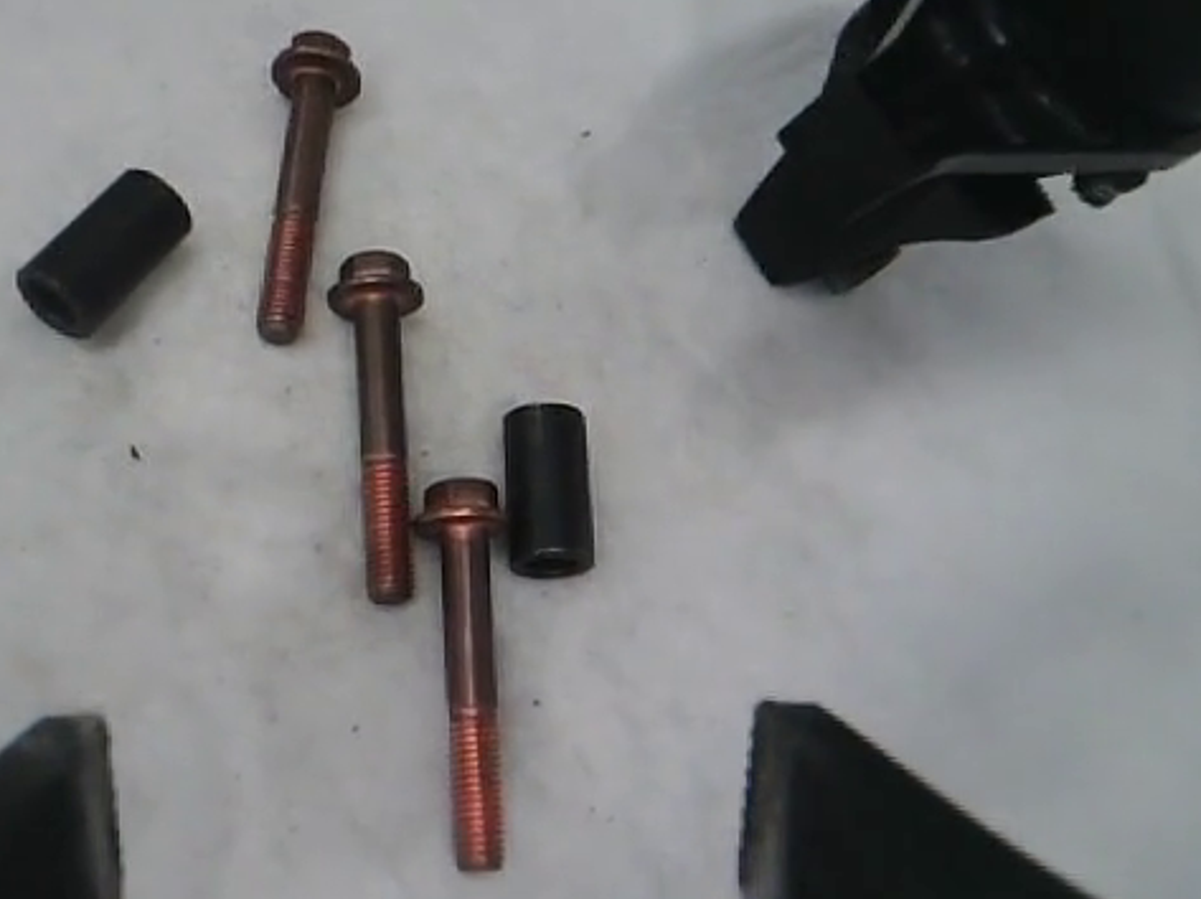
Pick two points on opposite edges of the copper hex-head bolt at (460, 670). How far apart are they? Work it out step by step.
True size ≈ 7.3 cm
Endpoints: (459, 481), (462, 869)
Size in pixels = sqrt((462 - 459)^2 + (869 - 481)^2) = 388 px
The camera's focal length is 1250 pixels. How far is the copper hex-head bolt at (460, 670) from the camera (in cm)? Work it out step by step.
Distance = focal length * true size / size in pixels = 1250 * 7.3 / 388 = 23.5 cm
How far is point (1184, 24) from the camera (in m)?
0.210
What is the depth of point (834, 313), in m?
0.315
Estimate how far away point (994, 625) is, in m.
0.292
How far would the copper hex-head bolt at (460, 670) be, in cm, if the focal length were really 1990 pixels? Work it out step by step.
Distance = focal length * true size / size in pixels = 1990 * 7.3 / 388 = 37.4 cm
